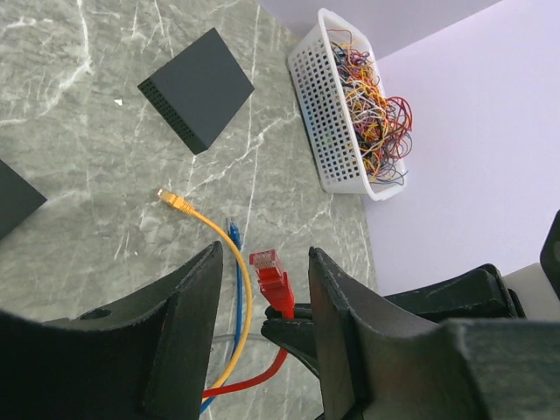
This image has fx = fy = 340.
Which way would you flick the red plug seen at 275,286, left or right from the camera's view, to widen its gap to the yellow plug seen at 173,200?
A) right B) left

A)

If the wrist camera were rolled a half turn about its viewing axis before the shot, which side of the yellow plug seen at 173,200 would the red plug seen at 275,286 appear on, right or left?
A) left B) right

A)

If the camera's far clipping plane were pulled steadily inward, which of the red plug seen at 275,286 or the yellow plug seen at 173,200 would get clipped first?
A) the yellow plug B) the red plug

A)

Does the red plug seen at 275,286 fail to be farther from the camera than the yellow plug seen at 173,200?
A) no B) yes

B)

